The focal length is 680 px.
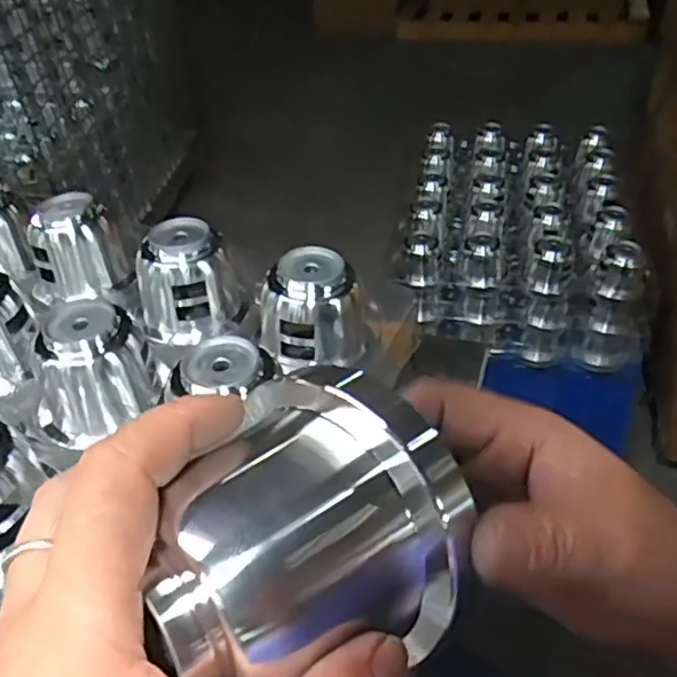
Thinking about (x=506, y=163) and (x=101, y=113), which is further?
(x=101, y=113)

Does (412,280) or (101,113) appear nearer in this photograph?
(412,280)

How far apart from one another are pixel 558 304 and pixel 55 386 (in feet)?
3.320

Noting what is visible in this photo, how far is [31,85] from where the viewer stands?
2.045 metres

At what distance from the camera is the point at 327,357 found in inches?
18.48

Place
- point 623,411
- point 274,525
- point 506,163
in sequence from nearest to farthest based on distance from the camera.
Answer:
point 274,525
point 623,411
point 506,163

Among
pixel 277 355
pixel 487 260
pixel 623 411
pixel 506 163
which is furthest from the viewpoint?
pixel 506 163

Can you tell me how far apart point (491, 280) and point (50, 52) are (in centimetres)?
155.3

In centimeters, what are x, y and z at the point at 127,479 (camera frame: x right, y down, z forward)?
(-4.6, 3.1, 14.9)

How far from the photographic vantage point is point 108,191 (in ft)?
7.139

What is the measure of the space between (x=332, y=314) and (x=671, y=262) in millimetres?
1209

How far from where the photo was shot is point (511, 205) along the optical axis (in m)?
1.454

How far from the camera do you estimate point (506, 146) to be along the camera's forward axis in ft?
5.247

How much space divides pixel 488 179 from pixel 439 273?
31.0 centimetres

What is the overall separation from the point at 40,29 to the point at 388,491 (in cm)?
214.8

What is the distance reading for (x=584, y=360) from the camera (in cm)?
130.2

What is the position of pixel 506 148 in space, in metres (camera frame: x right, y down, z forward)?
(0.394, -0.445, 1.597)

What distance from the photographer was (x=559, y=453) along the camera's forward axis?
0.223 meters

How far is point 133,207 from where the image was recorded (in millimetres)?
2291

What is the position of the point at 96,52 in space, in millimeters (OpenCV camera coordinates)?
(-753, -893, 2066)

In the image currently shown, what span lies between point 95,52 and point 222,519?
2.231 meters

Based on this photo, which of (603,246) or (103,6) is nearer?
(603,246)

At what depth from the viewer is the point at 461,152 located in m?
1.654
